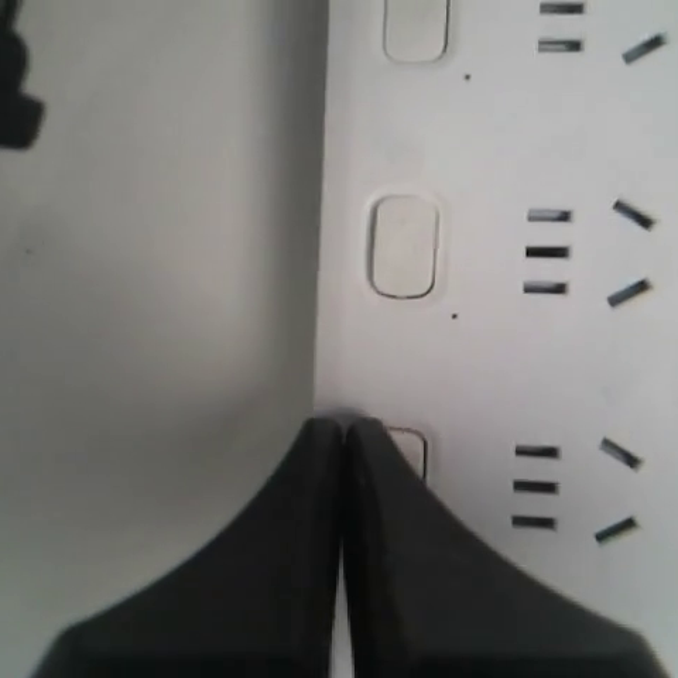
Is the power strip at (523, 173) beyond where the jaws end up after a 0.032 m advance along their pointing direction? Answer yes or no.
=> no
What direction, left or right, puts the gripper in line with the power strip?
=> right
